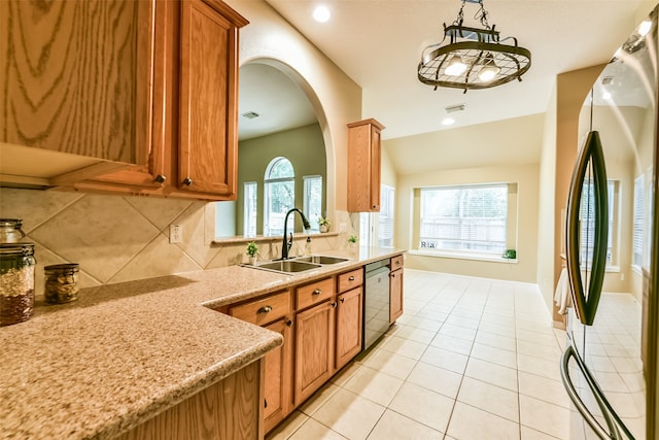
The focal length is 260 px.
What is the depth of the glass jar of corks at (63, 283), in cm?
103.9
